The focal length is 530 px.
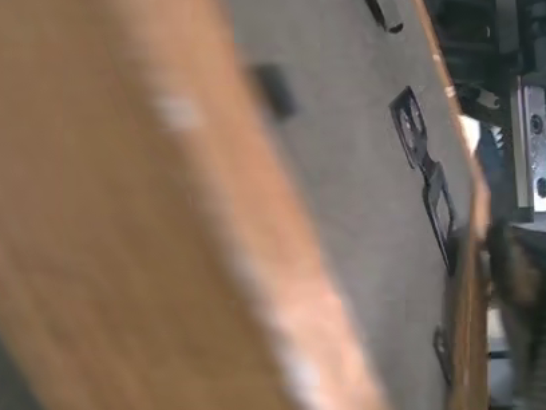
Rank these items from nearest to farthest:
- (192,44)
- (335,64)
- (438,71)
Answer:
(192,44) → (335,64) → (438,71)

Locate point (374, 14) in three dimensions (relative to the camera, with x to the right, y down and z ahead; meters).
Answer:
(0.019, -0.036, 0.097)

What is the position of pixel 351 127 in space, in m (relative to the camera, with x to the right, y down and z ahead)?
(0.011, -0.011, 0.074)

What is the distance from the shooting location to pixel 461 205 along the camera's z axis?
0.113 m

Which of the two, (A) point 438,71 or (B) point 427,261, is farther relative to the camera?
(A) point 438,71

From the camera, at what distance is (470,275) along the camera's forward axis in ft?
0.325

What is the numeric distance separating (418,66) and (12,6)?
0.304ft

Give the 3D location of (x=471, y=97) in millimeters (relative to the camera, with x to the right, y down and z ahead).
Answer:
(65, -36, 168)

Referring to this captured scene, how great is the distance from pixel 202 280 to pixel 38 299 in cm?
1.7

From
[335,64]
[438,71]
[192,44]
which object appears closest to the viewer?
[192,44]

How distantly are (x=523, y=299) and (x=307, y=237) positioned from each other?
0.150ft

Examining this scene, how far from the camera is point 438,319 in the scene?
80 mm

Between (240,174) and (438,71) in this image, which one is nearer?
(240,174)

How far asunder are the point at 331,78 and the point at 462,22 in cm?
10.3

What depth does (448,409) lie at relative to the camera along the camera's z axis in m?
0.072

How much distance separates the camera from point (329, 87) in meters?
0.072

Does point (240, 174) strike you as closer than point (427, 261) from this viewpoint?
Yes

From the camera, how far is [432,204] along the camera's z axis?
0.312 feet

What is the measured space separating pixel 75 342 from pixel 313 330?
24 millimetres

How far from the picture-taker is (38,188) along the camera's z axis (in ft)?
0.167

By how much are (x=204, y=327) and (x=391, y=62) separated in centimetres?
6.6

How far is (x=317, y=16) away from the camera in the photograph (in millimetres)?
75

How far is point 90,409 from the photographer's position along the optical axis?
56 millimetres
